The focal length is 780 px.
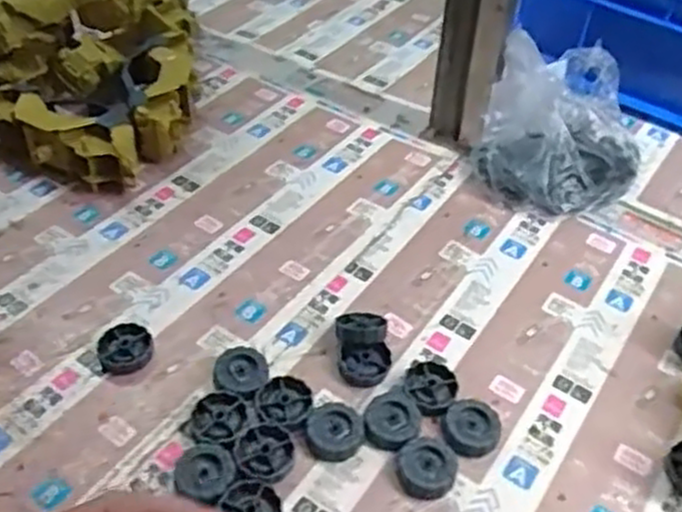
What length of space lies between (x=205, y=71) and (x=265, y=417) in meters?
0.478

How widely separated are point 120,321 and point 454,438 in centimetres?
26.6

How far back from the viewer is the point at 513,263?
66.3cm

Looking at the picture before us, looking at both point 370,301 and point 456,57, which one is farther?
point 456,57

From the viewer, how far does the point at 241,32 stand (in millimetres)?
959

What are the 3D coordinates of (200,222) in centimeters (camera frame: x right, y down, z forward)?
(-12.3, -2.9, 68.3)

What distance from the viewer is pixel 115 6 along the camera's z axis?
2.670 feet

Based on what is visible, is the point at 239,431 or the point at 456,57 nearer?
the point at 239,431

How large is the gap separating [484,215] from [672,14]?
279 millimetres

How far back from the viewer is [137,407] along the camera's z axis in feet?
1.778

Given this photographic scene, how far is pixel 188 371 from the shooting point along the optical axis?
56.5 centimetres

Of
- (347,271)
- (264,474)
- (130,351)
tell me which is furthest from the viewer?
(347,271)

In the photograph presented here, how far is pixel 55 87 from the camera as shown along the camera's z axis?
32.33 inches

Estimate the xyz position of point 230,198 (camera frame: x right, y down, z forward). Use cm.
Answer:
(-10.1, -5.2, 70.8)

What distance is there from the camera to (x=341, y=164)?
0.755 meters

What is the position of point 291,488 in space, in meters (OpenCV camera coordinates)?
(-0.031, 0.149, 0.501)

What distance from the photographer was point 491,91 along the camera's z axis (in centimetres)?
71.4

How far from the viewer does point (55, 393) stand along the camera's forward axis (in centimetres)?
54.9

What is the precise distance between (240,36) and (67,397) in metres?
0.551

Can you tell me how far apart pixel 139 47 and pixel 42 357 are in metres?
0.382

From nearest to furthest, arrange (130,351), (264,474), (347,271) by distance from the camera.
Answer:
(264,474) → (130,351) → (347,271)

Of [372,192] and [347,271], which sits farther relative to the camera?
[372,192]

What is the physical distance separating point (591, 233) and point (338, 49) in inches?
15.61
